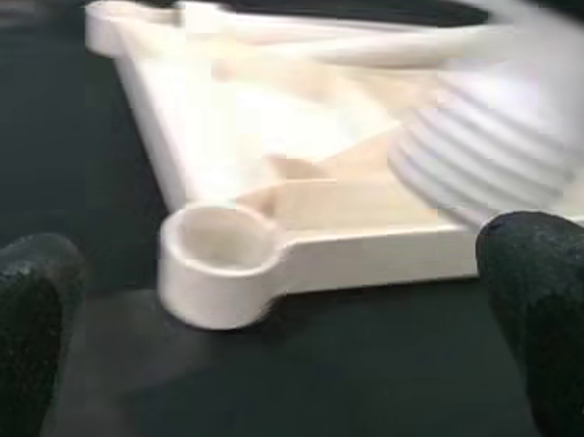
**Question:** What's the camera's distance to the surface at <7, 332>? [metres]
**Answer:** 0.072 m.

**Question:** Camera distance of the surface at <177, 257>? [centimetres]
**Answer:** 29.7 cm.

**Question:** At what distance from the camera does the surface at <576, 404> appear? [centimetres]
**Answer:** 7.9 cm.

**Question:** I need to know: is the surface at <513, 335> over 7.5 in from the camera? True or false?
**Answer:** False.

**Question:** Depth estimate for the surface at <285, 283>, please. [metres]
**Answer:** 0.323 m.

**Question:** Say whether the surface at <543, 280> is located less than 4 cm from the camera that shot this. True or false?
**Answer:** False.

